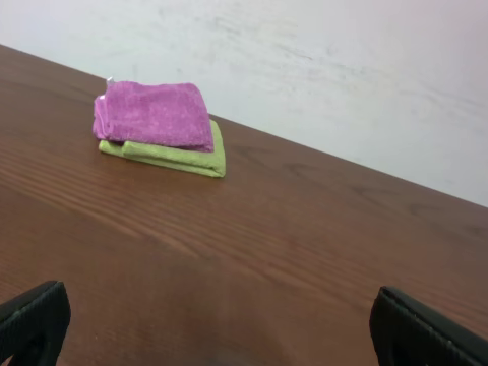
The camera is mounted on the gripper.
Is the gripper's aim off the purple cloth at (156, 115) by no more than 0.04 meters? Answer yes or no.
No.

Do I correct left or right to get aligned with the green cloth at (202, 163)? Use a full sentence.
To bring the tool in line with the green cloth at (202, 163), nudge it left.

how far ahead of the gripper tips is the purple cloth at (156, 115) along its axis
Use a full sentence.
The axial distance from the jaws to the purple cloth at (156, 115) is 0.374 meters.

Guess how far the green cloth at (202, 163) is from the lens. Use a full sentence.
The camera's distance to the green cloth at (202, 163) comes out to 0.438 meters.

